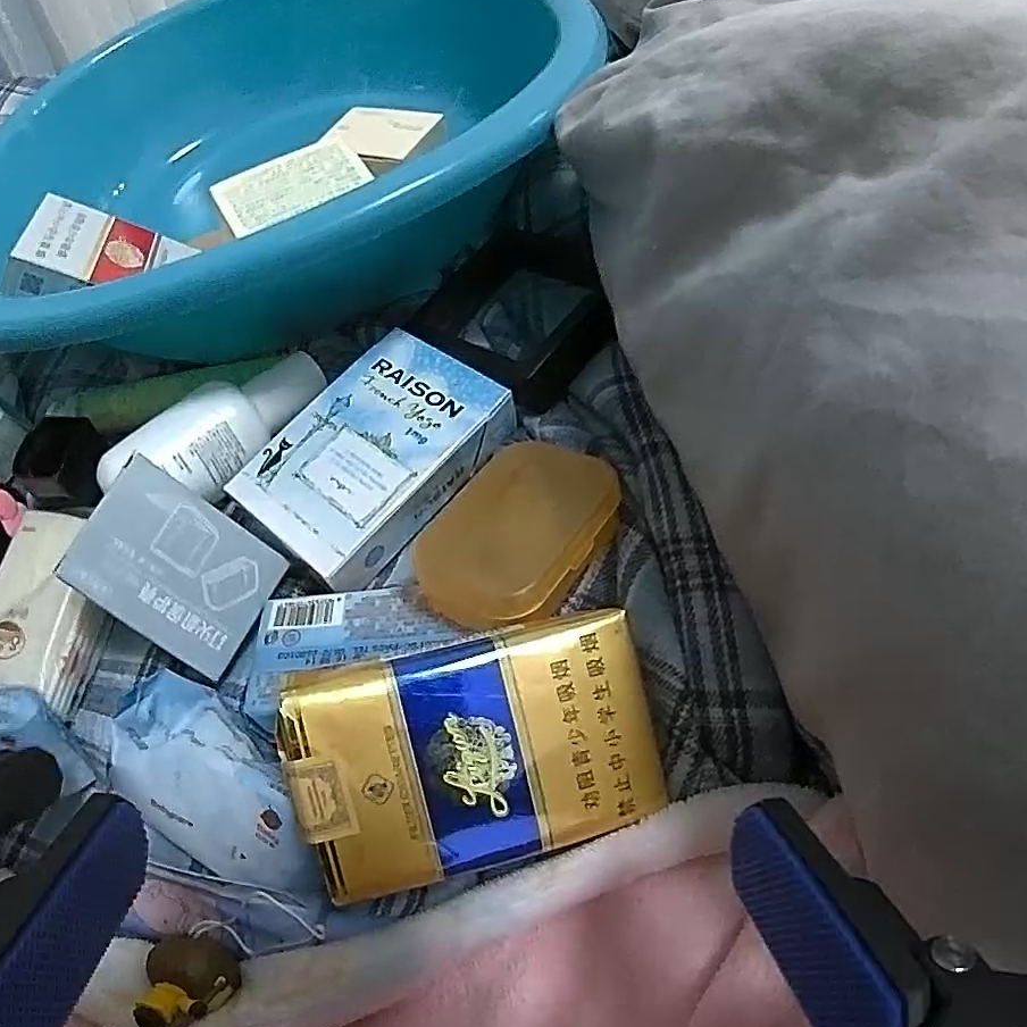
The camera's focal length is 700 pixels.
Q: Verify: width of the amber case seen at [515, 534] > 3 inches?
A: No.
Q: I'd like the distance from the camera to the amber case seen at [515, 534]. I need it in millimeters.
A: About 190 millimeters from the camera.
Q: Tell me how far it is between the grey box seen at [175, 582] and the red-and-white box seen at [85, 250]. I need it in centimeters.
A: The distance is about 15.3 centimeters.
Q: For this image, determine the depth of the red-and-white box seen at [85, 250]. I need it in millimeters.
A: Around 233 millimeters.
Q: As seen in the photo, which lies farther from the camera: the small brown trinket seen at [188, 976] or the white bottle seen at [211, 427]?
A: The white bottle, by depth.
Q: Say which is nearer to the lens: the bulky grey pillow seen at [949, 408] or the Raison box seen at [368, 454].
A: The bulky grey pillow.
